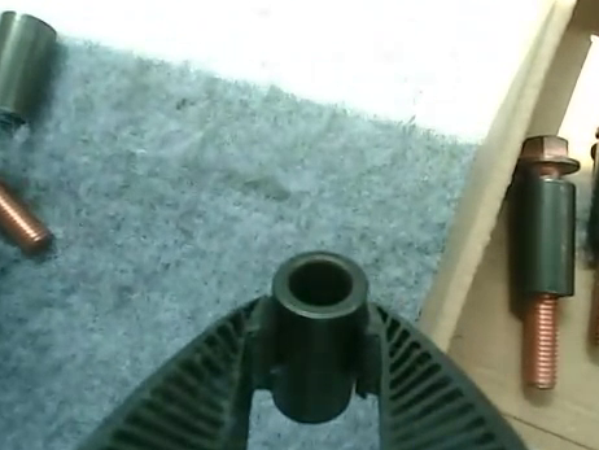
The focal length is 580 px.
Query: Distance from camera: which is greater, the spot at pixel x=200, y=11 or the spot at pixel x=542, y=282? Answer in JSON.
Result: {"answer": "spot at pixel x=200, y=11"}
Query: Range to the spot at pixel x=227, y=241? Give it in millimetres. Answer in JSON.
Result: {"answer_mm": 193}
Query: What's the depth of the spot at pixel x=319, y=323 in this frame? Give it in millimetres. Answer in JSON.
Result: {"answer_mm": 116}
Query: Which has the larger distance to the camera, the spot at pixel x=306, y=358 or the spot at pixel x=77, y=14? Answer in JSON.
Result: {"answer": "spot at pixel x=77, y=14"}
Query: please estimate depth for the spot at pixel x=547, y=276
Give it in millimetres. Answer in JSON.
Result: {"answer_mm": 166}
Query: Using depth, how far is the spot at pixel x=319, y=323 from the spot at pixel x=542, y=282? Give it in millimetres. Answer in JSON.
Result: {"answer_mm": 84}
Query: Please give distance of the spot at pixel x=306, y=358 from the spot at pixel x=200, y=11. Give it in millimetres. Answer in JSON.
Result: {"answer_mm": 141}
